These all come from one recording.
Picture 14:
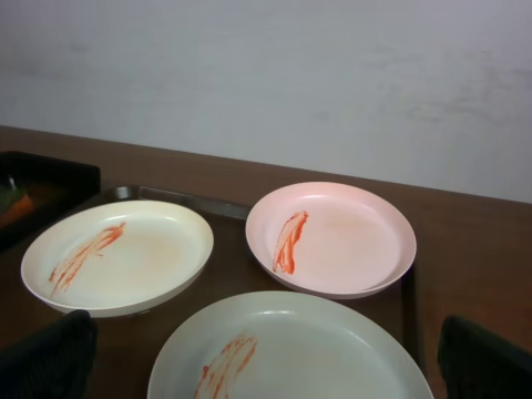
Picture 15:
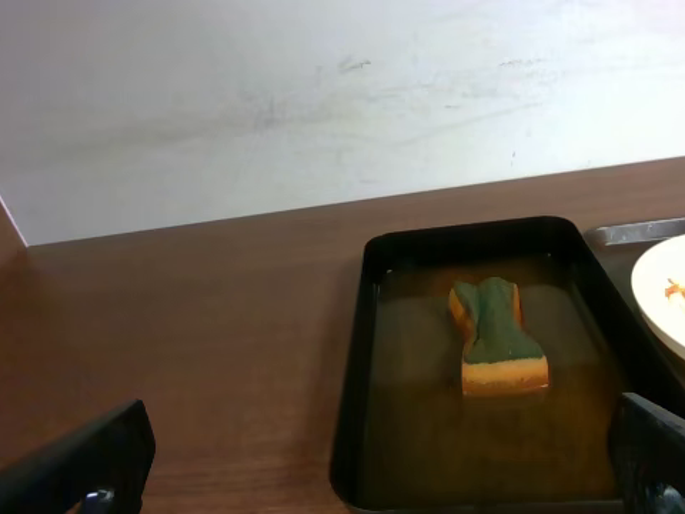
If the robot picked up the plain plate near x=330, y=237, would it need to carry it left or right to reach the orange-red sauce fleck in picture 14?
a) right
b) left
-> b
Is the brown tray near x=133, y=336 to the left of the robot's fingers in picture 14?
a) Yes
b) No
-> a
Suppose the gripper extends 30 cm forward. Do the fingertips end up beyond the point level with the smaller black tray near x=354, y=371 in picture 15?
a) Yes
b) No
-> a
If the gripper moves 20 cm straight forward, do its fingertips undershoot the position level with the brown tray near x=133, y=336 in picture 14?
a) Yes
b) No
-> b
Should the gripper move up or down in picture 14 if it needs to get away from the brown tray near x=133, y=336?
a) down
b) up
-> b
